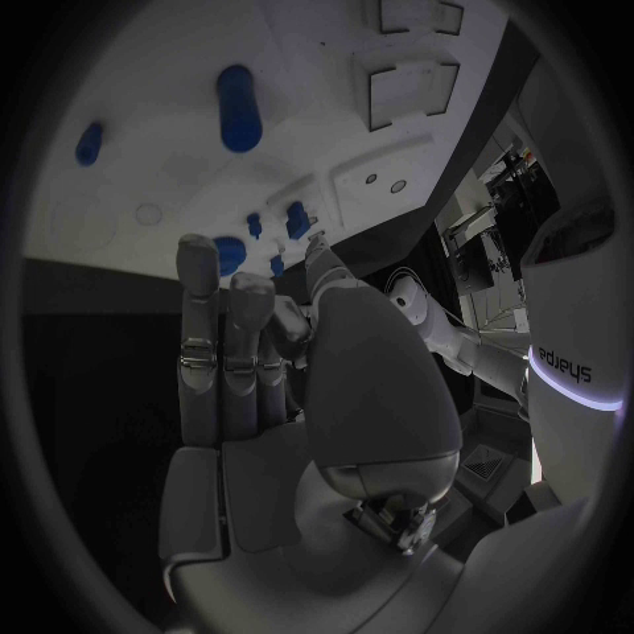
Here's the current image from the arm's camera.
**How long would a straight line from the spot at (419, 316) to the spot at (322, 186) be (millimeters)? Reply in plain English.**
The Euclidean distance from the spot at (419, 316) to the spot at (322, 186) measures 311 mm.

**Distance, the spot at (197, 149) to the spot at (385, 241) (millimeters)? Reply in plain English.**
Measured point to point, the spot at (197, 149) and the spot at (385, 241) are 389 mm apart.

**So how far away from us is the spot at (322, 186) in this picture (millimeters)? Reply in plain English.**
From where the picture was taken, the spot at (322, 186) is about 162 mm away.

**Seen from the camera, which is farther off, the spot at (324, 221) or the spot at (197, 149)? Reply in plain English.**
In terms of distance to the camera, between the spot at (324, 221) and the spot at (197, 149) the larger belongs to the spot at (324, 221).

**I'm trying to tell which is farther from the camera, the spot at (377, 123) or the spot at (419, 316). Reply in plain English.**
Between the spot at (419, 316) and the spot at (377, 123), the one that lies farther from the camera is the spot at (419, 316).

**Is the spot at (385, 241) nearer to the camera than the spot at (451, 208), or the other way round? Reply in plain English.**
Comparing the spot at (451, 208) and the spot at (385, 241), the smaller distance from the camera belongs to the spot at (385, 241).

